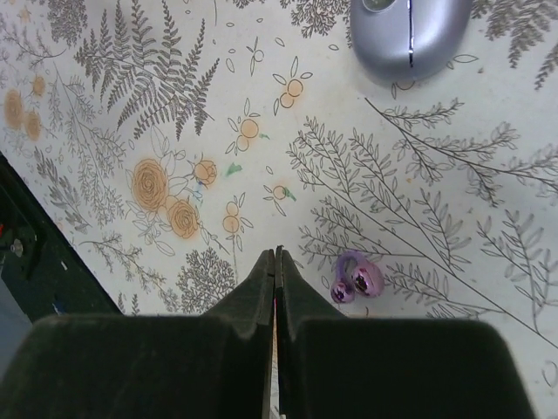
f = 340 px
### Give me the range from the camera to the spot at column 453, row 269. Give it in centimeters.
15.8

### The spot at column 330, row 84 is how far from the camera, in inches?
7.0

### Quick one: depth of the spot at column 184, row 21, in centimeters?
22.3

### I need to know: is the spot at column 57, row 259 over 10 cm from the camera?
yes

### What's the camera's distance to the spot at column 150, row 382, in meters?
0.031

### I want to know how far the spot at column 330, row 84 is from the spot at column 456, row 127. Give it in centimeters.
6.5

